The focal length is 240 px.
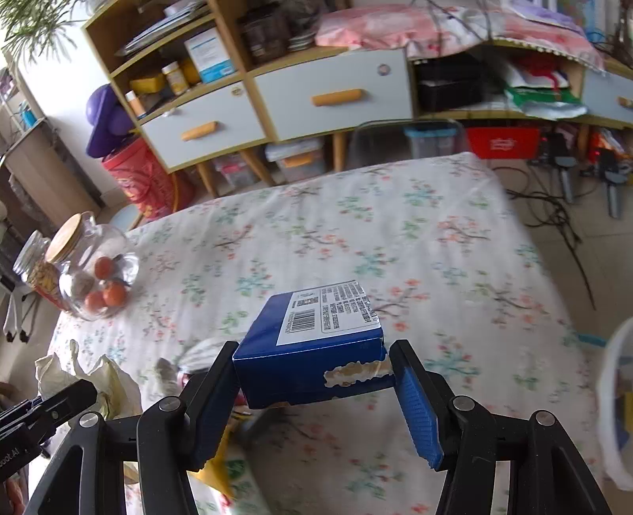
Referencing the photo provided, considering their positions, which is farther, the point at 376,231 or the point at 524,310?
the point at 376,231

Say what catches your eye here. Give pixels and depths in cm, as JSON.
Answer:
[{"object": "torn blue box", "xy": [313, 349], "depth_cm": 9.0}]

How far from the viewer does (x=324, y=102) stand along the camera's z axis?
0.56 m

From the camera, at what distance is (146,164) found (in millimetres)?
794

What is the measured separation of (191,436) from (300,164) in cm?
78.8

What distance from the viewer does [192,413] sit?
68mm

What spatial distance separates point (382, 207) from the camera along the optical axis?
29.3cm

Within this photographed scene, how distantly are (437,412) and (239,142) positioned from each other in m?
0.77

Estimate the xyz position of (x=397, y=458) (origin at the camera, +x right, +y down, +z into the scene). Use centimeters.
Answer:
(5.8, 13.4, 15.0)

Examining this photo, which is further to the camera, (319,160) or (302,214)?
(319,160)

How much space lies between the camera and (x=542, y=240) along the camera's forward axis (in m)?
0.46

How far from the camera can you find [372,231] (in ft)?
0.92

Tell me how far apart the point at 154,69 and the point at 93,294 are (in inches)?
28.53

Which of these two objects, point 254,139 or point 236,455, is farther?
point 254,139

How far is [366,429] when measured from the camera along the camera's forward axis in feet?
0.56

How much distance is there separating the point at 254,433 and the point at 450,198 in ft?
0.97

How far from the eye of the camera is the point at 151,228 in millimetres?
420

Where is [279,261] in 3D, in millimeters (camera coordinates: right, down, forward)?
(-39, -8, 292)
